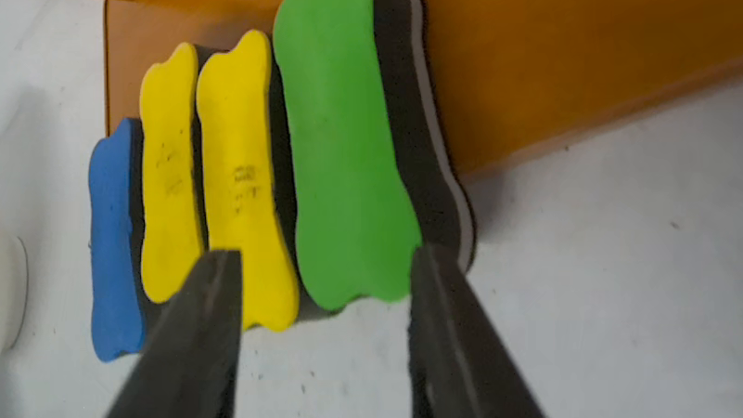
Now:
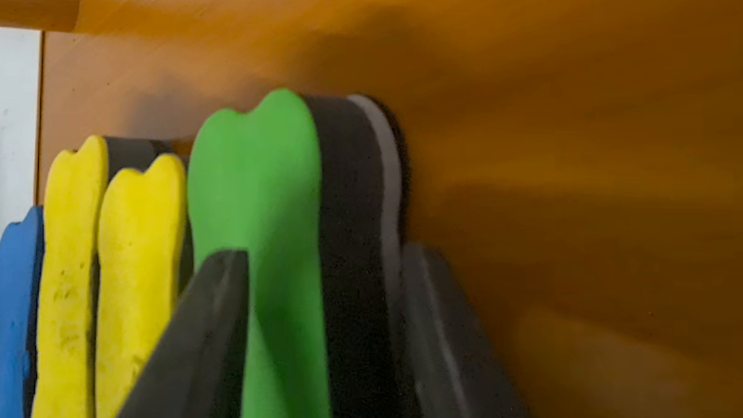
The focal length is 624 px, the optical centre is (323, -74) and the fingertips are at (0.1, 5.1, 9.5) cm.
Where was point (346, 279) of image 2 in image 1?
[393, 65]
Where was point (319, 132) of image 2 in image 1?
out of view
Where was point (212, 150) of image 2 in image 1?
[292, 13]
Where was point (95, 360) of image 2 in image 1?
[202, 186]
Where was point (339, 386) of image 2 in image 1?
[395, 121]
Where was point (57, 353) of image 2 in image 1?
[164, 199]
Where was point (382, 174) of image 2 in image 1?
[410, 7]
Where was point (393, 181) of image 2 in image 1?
[417, 12]
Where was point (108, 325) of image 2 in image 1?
[211, 157]
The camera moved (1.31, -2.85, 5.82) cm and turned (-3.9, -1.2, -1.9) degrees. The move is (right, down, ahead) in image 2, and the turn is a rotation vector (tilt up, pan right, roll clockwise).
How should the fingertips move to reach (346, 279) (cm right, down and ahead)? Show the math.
Same point in image 1: (393, 65)
Lens distortion: small
Corrected for the turn = (393, 65) rotated by (3.9, 1.2, 1.9) degrees = (401, 24)
Shift in y = 24 - 279 = -255 px
Pixels from centre = 24 - (-74) = 98 px
Depth = (focal length * move down - pixels from centre * move ahead) / shift = (624 * (-2.85) - 98 * 5.82) / (-255) = (-1778.4 - 570.36) / (-255) = -2348.76 / (-255) = 9.2 cm
Right of the camera ~ 0.3 cm
Down from the camera ~ 4.8 cm
Offset = (right, down, depth) - fingertips = (0.3, 4.8, 9.2) - (0.1, 5.1, 9.5) = (0.2, -0.3, -0.3) cm
Between the fingers? yes
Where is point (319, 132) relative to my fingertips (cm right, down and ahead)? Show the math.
Same point in image 1: out of view, so can't triangulate
Depth by eye ~ 9.7 cm
Right of the camera ~ -0.1 cm
Down from the camera ~ 3.0 cm
Offset = (right, down, depth) - fingertips = (-0.1, 3.0, 9.7) - (0.1, 5.1, 9.5) = (-0.2, -2.1, 0.2) cm
Between the fingers? no
